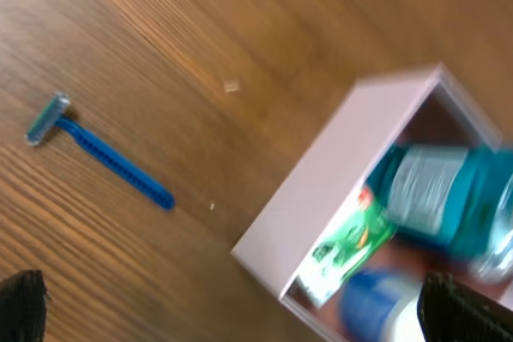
Operator: Could the gripper sweep through the whole left half of the photo and hit the green soap packet at (346,246)?
Robot: no
Operator: Which half of the picture would contain the green soap packet at (346,246), left or right, after a flip that keeps the top and bottom edges where they are?
Robot: left
Operator: If I flick the blue mouthwash bottle at (451,189) sideways toward whichever left-or-right border of the image is closest, does it go left or right?
Robot: right
Operator: If a printed copy of the photo were rotated by 180 degrees once, where would the blue mouthwash bottle at (451,189) be, left or right?
Robot: left
Operator: Moving your eyes upward from the bottom of the picture, which do you hit first: the blue mouthwash bottle at (451,189) or the green soap packet at (346,246)?
Robot: the green soap packet
